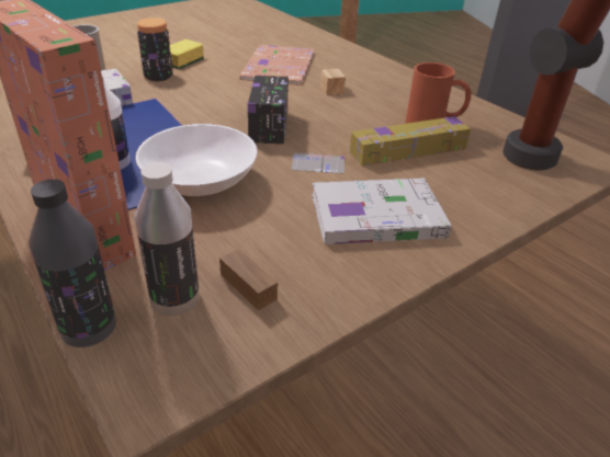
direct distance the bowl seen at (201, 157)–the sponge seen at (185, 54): 427 mm
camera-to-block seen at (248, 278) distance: 629 mm
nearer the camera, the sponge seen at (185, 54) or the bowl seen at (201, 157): the bowl
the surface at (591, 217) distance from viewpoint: 2132 mm
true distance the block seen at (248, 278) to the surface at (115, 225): 177 mm
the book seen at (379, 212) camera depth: 756 mm
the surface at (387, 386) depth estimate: 1477 mm
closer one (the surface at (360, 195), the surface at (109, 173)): the surface at (109, 173)
